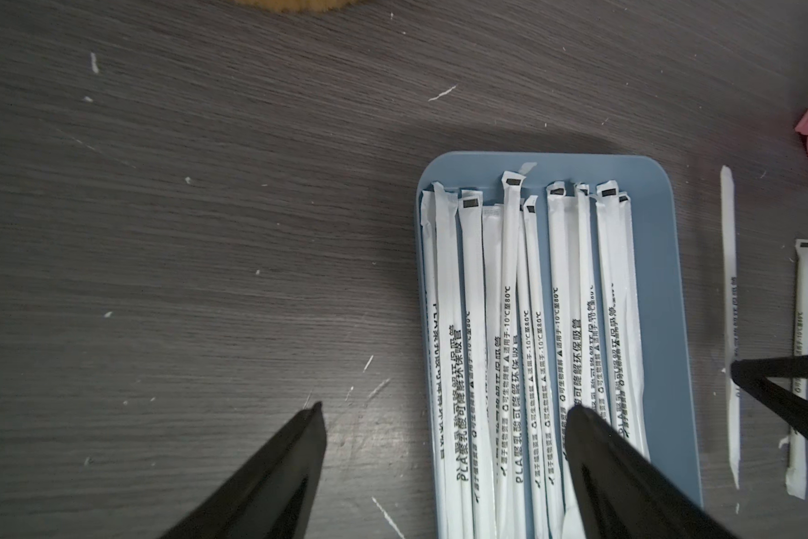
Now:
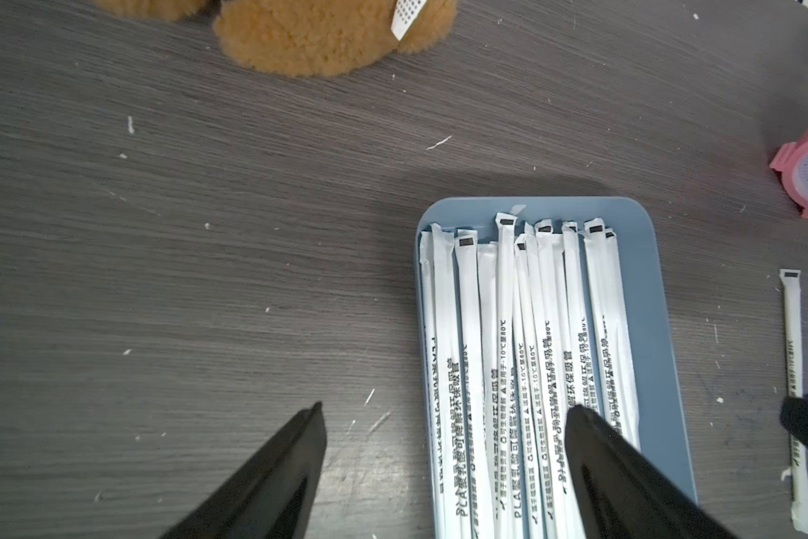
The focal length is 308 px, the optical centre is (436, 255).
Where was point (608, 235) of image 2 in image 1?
[621, 199]
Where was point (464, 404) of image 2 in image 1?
[466, 371]
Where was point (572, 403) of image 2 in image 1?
[577, 372]
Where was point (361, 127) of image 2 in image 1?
[356, 73]
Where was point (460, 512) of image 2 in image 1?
[461, 477]
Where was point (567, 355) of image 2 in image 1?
[575, 323]
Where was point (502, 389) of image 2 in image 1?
[505, 357]
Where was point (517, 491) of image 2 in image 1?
[519, 458]
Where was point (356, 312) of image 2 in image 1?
[352, 276]
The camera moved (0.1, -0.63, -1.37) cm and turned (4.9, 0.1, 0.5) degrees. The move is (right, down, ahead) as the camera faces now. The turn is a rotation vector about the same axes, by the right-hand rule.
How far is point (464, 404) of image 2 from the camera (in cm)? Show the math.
In image 1: (466, 371)
Lens distortion: small, but non-square pixels can throw off triangulation
Estimated depth ≈ 21.0 cm
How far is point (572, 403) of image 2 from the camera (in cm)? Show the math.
In image 1: (577, 372)
Lens distortion: small, but non-square pixels can throw off triangulation
Estimated depth ≈ 22.9 cm
